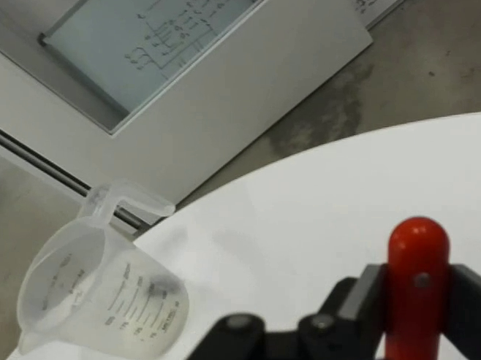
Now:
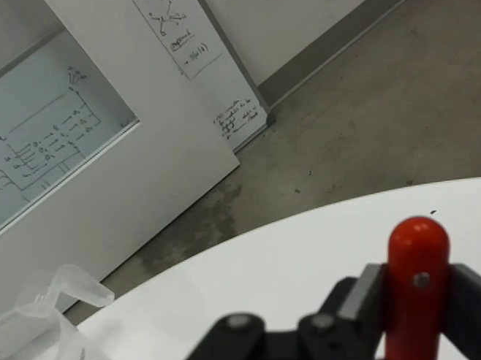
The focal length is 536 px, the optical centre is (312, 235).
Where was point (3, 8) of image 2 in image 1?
out of view
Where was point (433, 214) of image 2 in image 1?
out of view
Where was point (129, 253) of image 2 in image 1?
[259, 133]
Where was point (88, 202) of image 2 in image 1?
[221, 82]
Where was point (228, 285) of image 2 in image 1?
[282, 204]
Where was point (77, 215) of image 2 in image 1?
[210, 94]
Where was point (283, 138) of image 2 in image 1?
[422, 11]
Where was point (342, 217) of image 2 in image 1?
[405, 140]
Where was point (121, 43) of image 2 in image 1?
out of view
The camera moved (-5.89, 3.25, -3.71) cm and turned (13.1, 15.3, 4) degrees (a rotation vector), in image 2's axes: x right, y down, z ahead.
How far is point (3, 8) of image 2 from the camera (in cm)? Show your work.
In image 1: out of view, so can't triangulate
Depth by eye: about 127.2 cm
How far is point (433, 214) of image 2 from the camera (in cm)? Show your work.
In image 1: out of view, so can't triangulate
Depth by eye: about 36.4 cm
